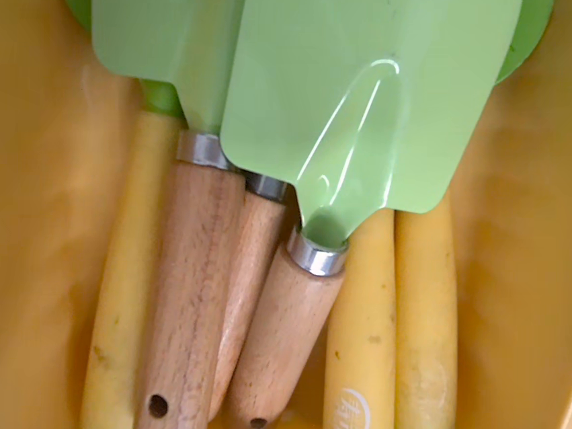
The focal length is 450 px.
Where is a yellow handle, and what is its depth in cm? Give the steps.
Pixel: (358, 349)
Edges: (326, 348), (395, 351)
Apparent span = √((395 - 326)² + (351 - 348)²) = 69 px
True span ≈ 2.2 cm
Distance = focal length · true span / apparent span = 450 · 2.2 / 69 = 14.3 cm
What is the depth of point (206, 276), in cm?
12.9
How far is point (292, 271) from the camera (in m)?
0.136
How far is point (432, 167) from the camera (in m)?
0.130
